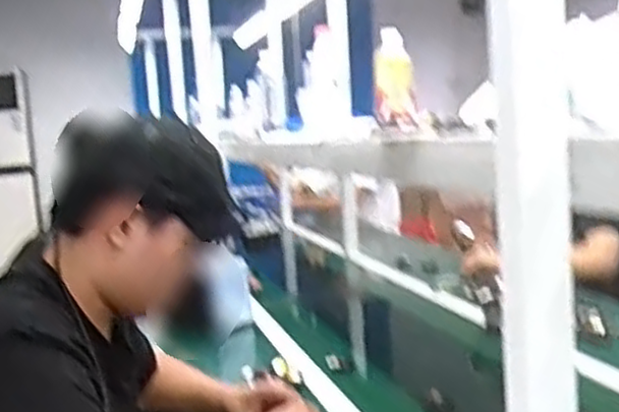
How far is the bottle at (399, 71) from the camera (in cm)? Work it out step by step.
Edge pixels: (386, 26), (399, 128)
Actual span: about 18.1 cm
Span in pixels = sqrt((399 - 386)^2 + (128 - 26)^2) = 103 px
Focal length: about 800 px
Distance from the camera = focal length * actual span / span in pixels = 800 * 18.1 / 103 = 140.6 cm
